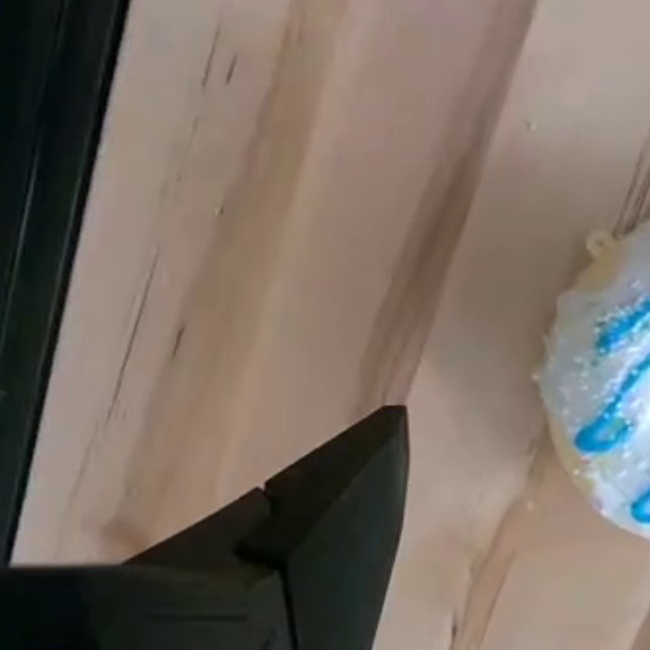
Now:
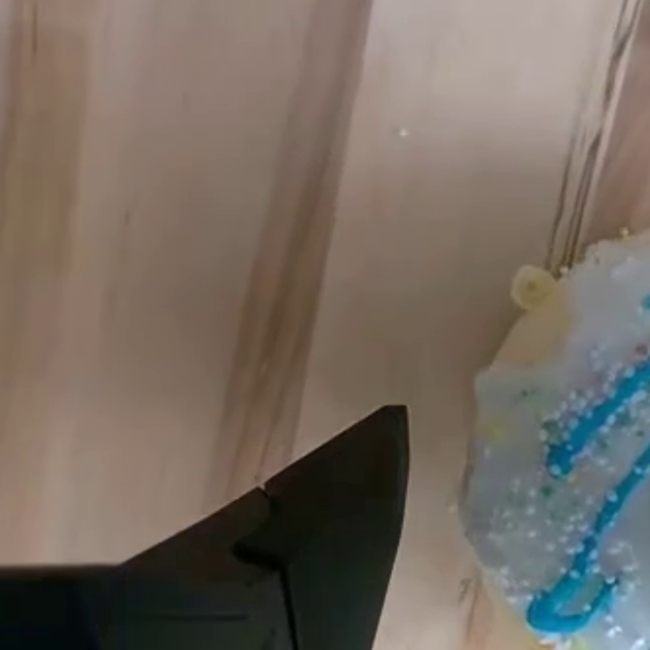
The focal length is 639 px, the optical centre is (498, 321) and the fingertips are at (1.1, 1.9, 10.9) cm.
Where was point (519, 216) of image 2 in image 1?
[596, 193]
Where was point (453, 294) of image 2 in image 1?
[541, 243]
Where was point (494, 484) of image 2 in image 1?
[565, 357]
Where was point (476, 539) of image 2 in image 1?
[552, 390]
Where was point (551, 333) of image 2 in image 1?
[608, 273]
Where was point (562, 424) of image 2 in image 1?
[608, 324]
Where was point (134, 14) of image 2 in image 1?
[368, 26]
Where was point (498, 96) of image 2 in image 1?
[601, 106]
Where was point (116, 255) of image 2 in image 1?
[329, 186]
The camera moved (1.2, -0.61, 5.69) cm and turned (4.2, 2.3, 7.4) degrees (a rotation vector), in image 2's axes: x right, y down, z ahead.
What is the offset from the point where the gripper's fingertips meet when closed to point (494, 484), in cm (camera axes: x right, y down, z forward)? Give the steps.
Same point in image 1: (565, 357)
Lens distortion: small
Corrected for the turn = (565, 357) rotated by (-4.2, -2.3, -7.4) degrees = (547, 397)
Shift in y = 397 − 484 = -87 px
Pixels from centre = 397 − 321 = 76 px
Depth = (focal length × move down − pixels from centre × move ahead) ÷ shift = (639 × (-0.61) − 76 × 5.69) ÷ (-87) = (-389.79 − 432.44) ÷ (-87) = -822.23 ÷ (-87) = 9.5 cm
Right of the camera = (x − centre x) × depth ÷ focal length = (494 − 498) × 9.5 ÷ 639 = -0.1 cm
Down from the camera = (y − centre y) × depth ÷ focal length = (484 − 321) × 9.5 ÷ 639 = 2.4 cm
Offset = (right, down, depth) − fingertips = (-0.1, 2.4, 9.5) − (1.1, 1.9, 10.9) = (-1.2, 0.5, -1.4) cm
Would the fingertips close on that exact spot? yes
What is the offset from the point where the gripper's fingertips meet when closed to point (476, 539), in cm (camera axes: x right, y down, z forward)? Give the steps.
Same point in image 1: (552, 390)
Lens distortion: small
Corrected for the turn = (552, 390) rotated by (-4.2, -2.3, -7.4) degrees = (538, 431)
Shift in y = 431 − 539 = -108 px
Pixels from centre = 431 − 321 = 110 px
Depth = (focal length × move down − pixels from centre × move ahead) ÷ shift = (639 × (-0.61) − 110 × 5.69) ÷ (-108) = (-389.79 − 625.9) ÷ (-108) = -1015.69 ÷ (-108) = 9.4 cm
Right of the camera = (x − centre x) × depth ÷ focal length = (476 − 498) × 9.4 ÷ 639 = -0.3 cm
Down from the camera = (y − centre y) × depth ÷ focal length = (539 − 321) × 9.4 ÷ 639 = 3.2 cm
Offset = (right, down, depth) − fingertips = (-0.3, 3.2, 9.4) − (1.1, 1.9, 10.9) = (-1.4, 1.3, -1.5) cm
Would the fingertips close on that exact spot? yes
